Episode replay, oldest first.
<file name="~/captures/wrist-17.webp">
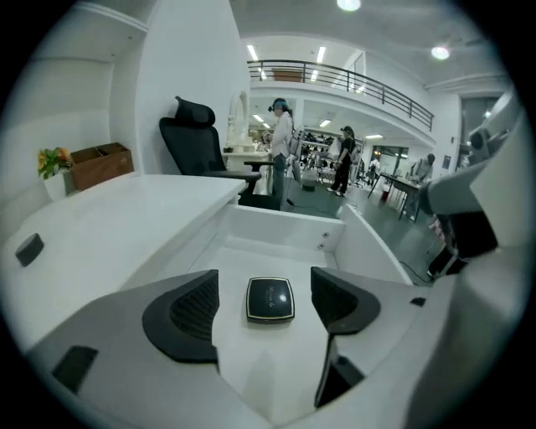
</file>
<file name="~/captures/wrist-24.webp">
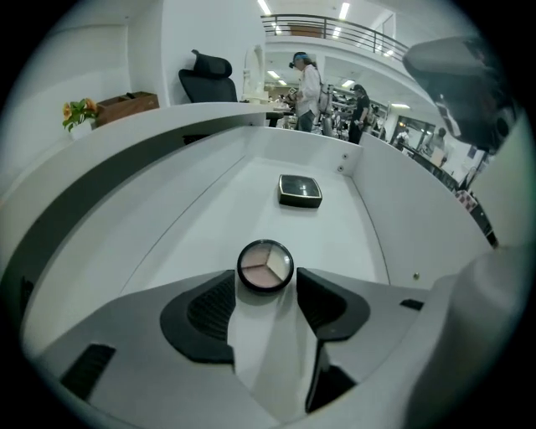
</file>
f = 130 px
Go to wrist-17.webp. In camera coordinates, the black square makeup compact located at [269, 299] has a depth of 15.4 centimetres.
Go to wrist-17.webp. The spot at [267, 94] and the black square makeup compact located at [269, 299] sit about 466.5 centimetres from each other.
